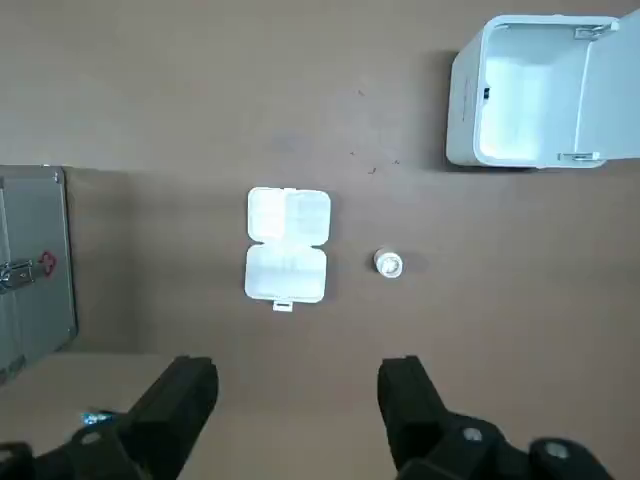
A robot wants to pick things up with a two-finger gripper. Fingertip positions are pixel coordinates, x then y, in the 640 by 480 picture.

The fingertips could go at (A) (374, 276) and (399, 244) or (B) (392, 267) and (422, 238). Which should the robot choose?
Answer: A

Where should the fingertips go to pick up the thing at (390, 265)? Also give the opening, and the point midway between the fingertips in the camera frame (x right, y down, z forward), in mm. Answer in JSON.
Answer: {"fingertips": [[370, 272], [402, 250]], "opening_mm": 53, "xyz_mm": [87, 23, 531]}

